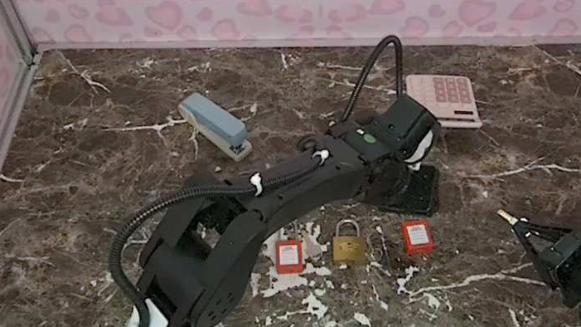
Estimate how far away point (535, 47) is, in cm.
123.3
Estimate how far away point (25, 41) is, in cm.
123.4
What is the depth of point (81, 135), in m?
1.10
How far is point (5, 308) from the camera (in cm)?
89.7
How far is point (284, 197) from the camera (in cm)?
61.2
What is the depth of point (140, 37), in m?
1.26
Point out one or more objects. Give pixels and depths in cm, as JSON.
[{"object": "grey blue stapler", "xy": [222, 129], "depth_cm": 103.3}]
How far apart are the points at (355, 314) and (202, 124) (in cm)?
40.4
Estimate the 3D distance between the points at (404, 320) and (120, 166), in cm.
52.5
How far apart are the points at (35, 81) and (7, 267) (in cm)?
39.0
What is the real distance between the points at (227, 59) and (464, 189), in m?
0.51
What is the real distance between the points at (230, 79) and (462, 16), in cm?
47.2
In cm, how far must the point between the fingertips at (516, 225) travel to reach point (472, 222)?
17.5
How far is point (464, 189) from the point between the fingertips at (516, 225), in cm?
21.3
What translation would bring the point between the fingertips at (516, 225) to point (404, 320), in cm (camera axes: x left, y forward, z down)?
13.3, 7.2, 15.0
